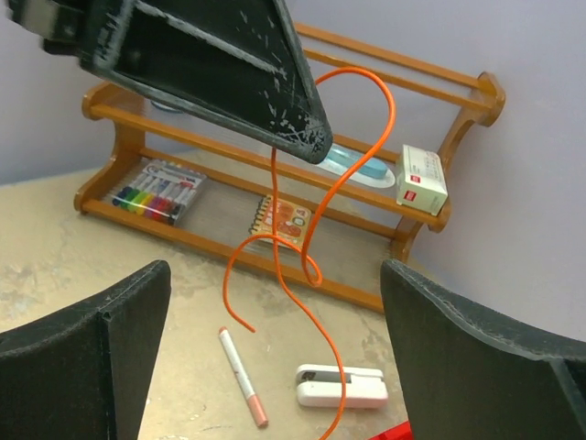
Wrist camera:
Q: Which one is more distant from the lens: point (411, 280) or point (129, 151)?
[A] point (129, 151)
[B] point (411, 280)
A: [A] point (129, 151)
Q: Going by depth from the camera, is point (560, 363) the nearer one relative to point (202, 122)?
[A] No
[B] Yes
A: [B] Yes
Q: Find the depth of point (139, 380).
[A] 1.9 cm
[B] 3.4 cm
[C] 6.2 cm
[D] 11.3 cm
A: [D] 11.3 cm
Q: Guess how far point (212, 144) is from the lens.
[A] 36.1 cm
[B] 51.3 cm
[C] 25.4 cm
[D] 72.8 cm
A: [B] 51.3 cm
Q: Point (168, 57) is how far from the camera?
[A] 12.6 cm
[B] 5.8 cm
A: [A] 12.6 cm
